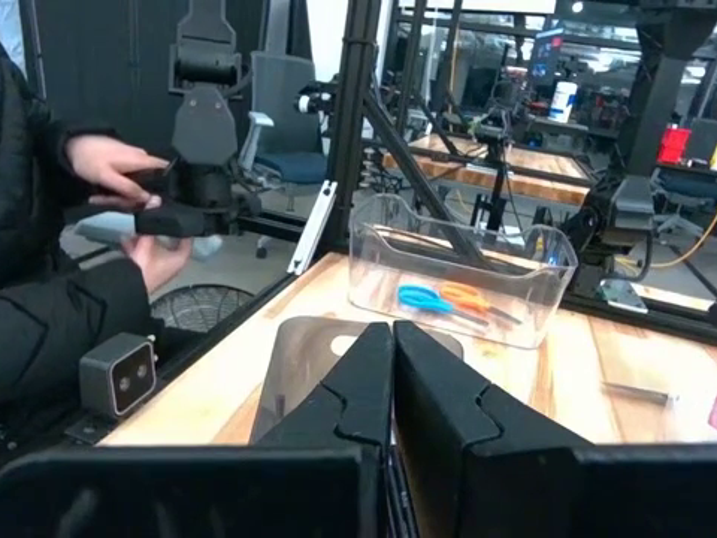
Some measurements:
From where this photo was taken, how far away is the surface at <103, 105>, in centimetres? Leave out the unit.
271.1
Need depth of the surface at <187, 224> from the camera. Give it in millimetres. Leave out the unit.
425
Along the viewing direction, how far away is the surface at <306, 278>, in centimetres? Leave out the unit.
64.4
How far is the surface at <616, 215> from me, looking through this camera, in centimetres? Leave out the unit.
58.9
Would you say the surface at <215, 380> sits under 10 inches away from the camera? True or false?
False
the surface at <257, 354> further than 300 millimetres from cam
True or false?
True
